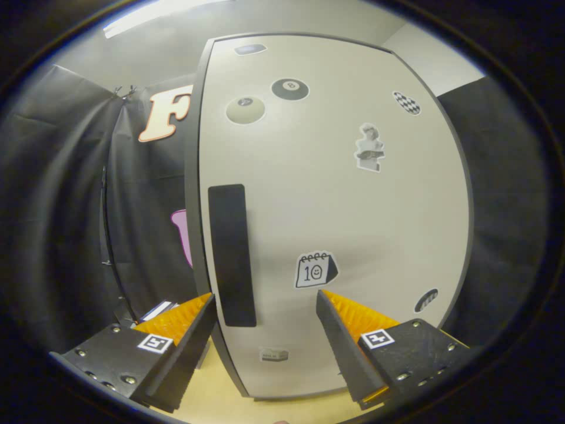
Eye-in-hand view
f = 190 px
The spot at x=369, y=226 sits 18.4 cm from the camera.
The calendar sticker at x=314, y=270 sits 17.6 cm from the camera.
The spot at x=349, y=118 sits 18.7 cm from the camera.
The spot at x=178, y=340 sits 6.7 cm from the camera.
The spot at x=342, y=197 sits 18.1 cm from the camera.
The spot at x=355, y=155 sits 18.5 cm from the camera.
